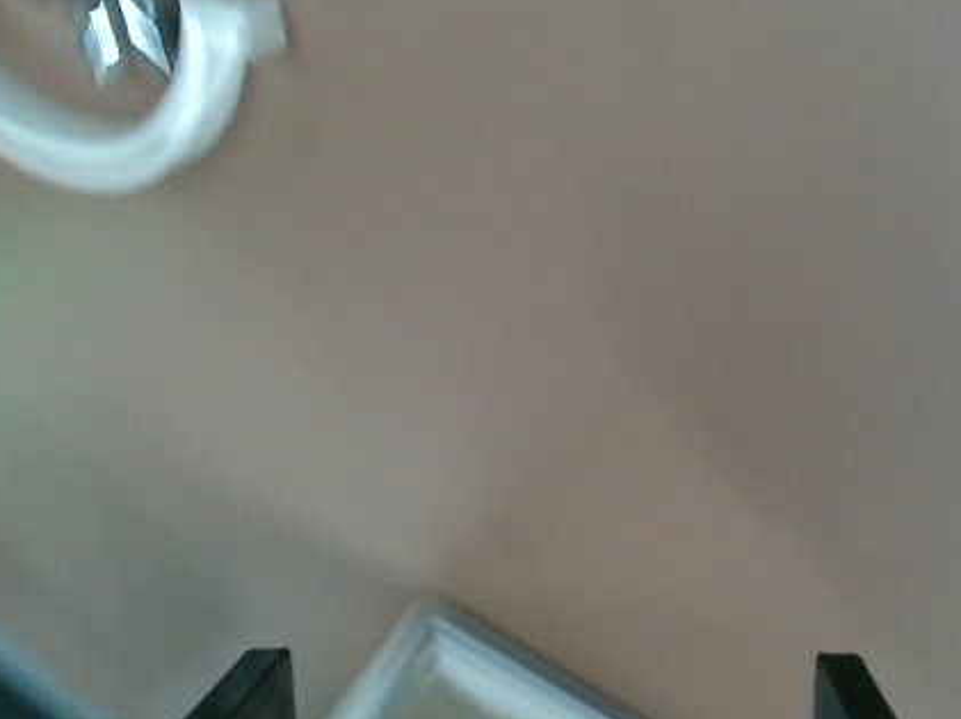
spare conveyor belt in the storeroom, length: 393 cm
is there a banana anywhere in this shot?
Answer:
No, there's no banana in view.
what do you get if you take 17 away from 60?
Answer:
60 minus 17 is 43.
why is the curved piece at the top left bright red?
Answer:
it's not red, it's white
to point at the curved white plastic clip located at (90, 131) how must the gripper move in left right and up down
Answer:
216 millimetres left, 145 millimetres up.
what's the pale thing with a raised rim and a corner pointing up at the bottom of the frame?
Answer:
It looks like the corner of a pale tray or frame, though only part of it is in view.
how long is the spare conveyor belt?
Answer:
The spare conveyor belt is 393 cm long.
